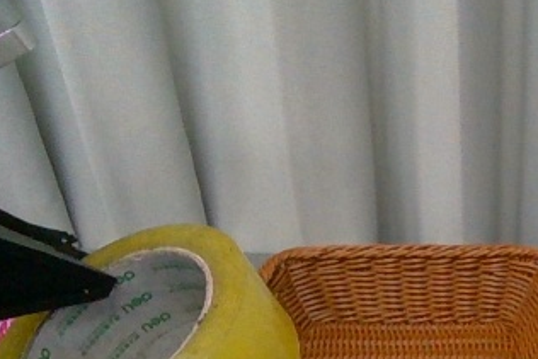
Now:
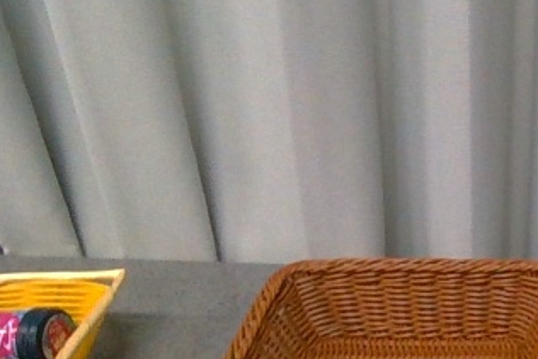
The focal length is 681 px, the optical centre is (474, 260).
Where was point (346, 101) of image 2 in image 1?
[337, 91]
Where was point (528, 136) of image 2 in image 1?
[517, 126]
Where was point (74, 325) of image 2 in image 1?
hidden
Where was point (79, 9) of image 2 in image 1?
[74, 2]
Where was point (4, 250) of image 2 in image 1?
hidden
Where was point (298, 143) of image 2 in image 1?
[291, 134]
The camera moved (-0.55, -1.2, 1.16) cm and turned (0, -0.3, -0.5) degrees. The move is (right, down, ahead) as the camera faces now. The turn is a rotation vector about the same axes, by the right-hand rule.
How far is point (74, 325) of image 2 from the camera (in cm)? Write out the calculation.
Match in image 1: hidden, so can't triangulate
Estimated depth ≈ 54.5 cm
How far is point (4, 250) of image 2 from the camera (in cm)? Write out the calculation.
Match in image 1: hidden, so can't triangulate
Estimated depth ≈ 70.4 cm
